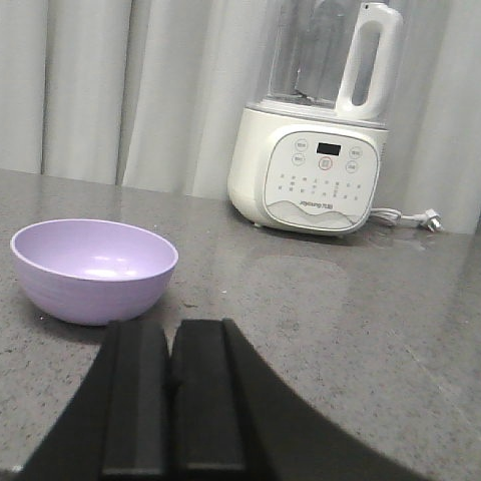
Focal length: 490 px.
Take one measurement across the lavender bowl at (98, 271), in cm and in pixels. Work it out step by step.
True size ≈ 11.7 cm
Endpoints: (16, 271), (172, 271)
Size in pixels = 172 - 16 = 156 px
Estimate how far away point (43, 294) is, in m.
0.36
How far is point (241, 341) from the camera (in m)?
0.10
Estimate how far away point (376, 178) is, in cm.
67.9
